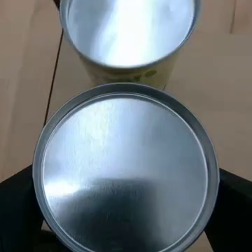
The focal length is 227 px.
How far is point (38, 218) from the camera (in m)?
0.09
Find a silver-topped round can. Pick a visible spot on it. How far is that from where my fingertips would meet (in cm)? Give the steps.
Where the fingertips would meet: pixel (122, 166), depth ≈ 10.9 cm
Silver-topped round can: pixel (125, 170), depth ≈ 7.8 cm
Ahead = object depth − fingertip depth = 7.8 − 10.9 = -3.1 cm
Right of the fingertips ≈ -0.2 cm
Down from the fingertips ≈ -0.4 cm
Total distance = √(ahead² + right² + down²) = √((-3.1)² + (-0.2)² + (-0.4)²) = 3.1 cm
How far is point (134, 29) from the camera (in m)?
0.11
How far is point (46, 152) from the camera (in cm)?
8.2
